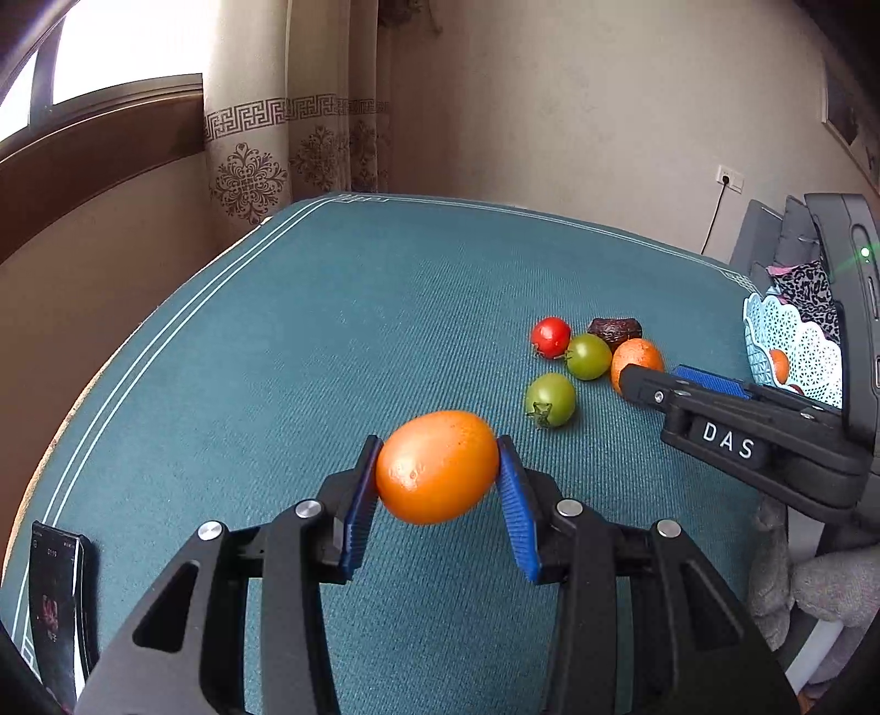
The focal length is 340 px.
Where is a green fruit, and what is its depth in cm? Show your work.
Location: (551, 393)
Edges: (550, 372), (550, 427)
Size in the image = 427 - 372 = 55 px
True size ≈ 3.0 cm
Depth = focal length * true size / size in the image = 340 * 3.0 / 55 = 18.5 cm
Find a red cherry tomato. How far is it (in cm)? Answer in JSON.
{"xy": [551, 336], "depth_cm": 20.9}
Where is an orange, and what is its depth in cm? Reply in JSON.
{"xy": [438, 465], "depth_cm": 10.1}
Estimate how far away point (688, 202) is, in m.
1.096
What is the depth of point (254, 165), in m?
0.439
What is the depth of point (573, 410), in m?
0.175
